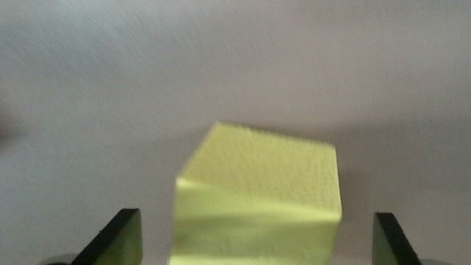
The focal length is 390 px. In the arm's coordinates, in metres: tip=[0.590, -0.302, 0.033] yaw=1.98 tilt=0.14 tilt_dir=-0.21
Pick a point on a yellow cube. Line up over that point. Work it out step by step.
Yellow cube: at (255, 232)
Going straight down, the gripper lands at: (257, 233)
Error right in the image ≈ 0.002 m
Error up in the image ≈ 0.014 m
Image right, in the arm's axes = (cos(yaw), sin(yaw)) = (cos(1.98), sin(1.98)) = (-0.398, 0.917)
Image up, in the arm's axes = (-sin(yaw), cos(yaw)) = (-0.917, -0.398)
Move = error right * image right + error up * image up = 0.002 * (-0.398, 0.917) + 0.014 * (-0.917, -0.398) = (-0.014, -0.004) m
Goal = tip + move = (0.590, -0.302) + (-0.014, -0.004) = (0.576, -0.306) m
Length of the move = sqrt((-0.014)^2 + (-0.004)^2) = 0.015 m
Lined up already (within 0.02 m)? 0.015 < 0.02, so yes
